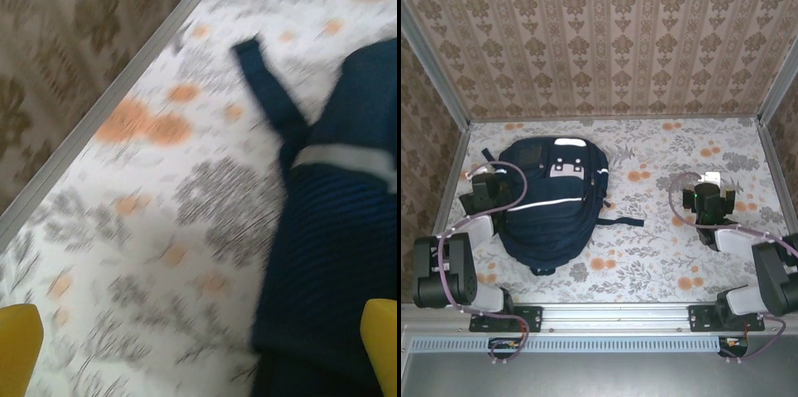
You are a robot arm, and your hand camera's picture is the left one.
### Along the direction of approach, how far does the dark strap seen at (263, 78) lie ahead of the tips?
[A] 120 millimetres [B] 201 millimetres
[B] 201 millimetres

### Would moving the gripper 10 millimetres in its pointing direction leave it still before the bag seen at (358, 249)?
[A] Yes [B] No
[A] Yes

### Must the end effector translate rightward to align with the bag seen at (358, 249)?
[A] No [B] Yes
[B] Yes

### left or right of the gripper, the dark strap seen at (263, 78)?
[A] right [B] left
[A] right

